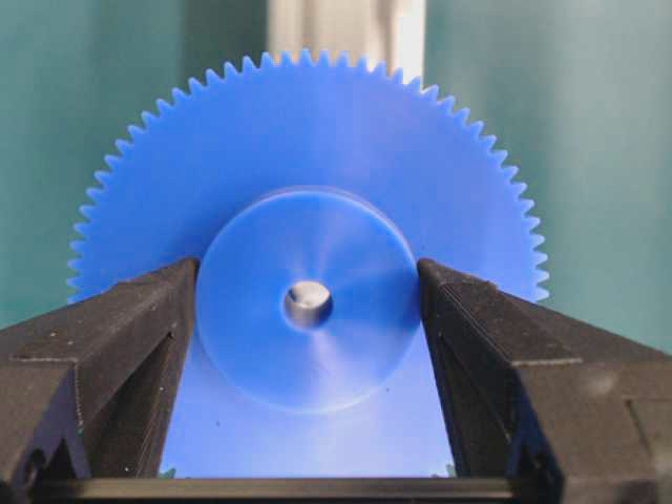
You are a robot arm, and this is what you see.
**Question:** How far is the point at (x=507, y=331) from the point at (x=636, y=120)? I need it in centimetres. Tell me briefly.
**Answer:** The point at (x=507, y=331) and the point at (x=636, y=120) are 20 cm apart.

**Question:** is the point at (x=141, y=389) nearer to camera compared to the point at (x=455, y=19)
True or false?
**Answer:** True

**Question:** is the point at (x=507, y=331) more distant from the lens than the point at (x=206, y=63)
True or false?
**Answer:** False

